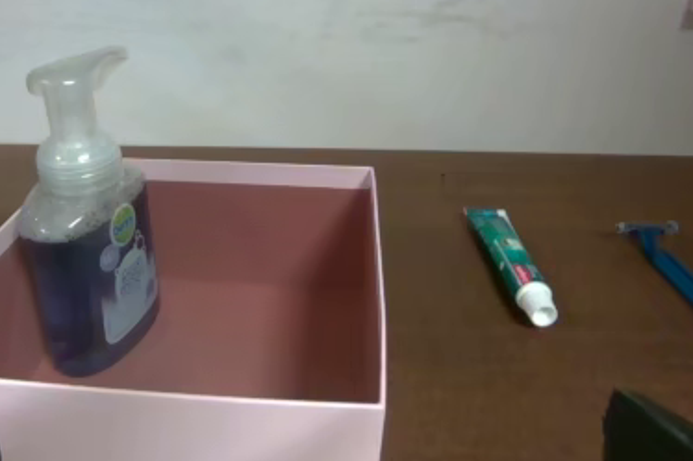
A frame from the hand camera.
| the toothpaste tube at pixel column 517, row 269 left-right relation to gripper | Right. |
| forward distance from the gripper tips along the gripper's axis to the toothpaste tube at pixel column 517, row 269 | 277 millimeters. |
